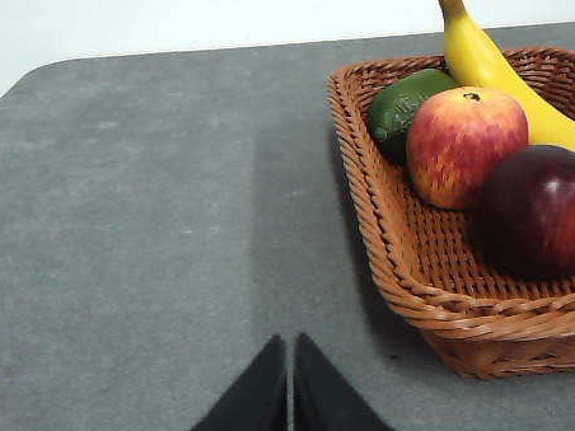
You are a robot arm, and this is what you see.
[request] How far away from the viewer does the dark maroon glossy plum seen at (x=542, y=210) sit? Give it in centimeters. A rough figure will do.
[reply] About 27 cm.
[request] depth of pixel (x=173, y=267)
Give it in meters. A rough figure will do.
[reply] About 0.34 m.
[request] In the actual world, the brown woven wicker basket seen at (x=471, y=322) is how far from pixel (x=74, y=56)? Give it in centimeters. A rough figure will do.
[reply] About 63 cm.
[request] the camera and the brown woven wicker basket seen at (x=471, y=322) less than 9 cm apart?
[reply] No.
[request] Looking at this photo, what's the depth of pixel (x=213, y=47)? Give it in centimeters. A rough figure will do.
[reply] About 71 cm.
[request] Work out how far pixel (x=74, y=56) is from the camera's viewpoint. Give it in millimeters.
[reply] About 699 mm.
